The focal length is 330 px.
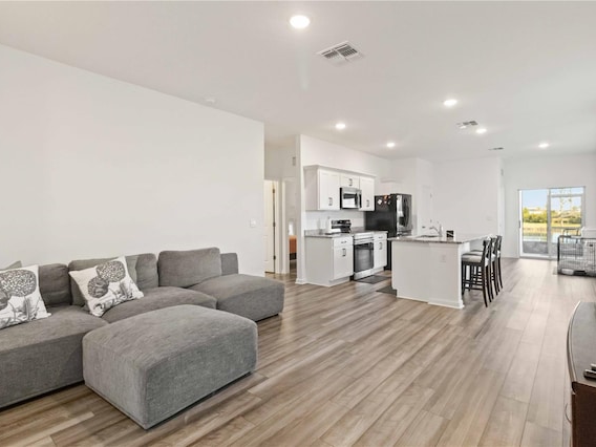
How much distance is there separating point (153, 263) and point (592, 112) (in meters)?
6.57

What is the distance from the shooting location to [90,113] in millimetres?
3602

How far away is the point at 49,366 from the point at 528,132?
7633 mm

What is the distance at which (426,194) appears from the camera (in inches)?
367

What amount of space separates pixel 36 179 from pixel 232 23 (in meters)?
2.38

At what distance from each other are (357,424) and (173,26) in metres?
3.25

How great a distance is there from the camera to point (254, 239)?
530cm

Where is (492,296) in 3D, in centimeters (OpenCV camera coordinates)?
(294, 110, 483)

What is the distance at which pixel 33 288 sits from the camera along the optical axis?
2.73m

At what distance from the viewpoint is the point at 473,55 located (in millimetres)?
3087

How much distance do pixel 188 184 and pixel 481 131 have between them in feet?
17.2

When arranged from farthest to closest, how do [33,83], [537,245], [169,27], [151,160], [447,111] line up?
[537,245] > [447,111] > [151,160] > [33,83] > [169,27]

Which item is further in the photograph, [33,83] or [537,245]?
[537,245]

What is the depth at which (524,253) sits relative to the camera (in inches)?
366

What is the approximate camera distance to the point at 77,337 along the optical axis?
2568 millimetres

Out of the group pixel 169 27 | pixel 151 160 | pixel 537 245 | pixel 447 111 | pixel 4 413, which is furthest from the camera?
pixel 537 245

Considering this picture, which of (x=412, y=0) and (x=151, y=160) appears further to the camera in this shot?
(x=151, y=160)

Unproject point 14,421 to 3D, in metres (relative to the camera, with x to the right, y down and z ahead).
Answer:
(-1.81, 1.26, 2.18)

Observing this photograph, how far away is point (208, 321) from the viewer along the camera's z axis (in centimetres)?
258

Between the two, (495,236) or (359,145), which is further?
(359,145)

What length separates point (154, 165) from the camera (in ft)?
13.5

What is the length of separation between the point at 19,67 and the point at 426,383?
4.52m

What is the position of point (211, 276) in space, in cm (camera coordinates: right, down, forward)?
(-110, 68, 425)
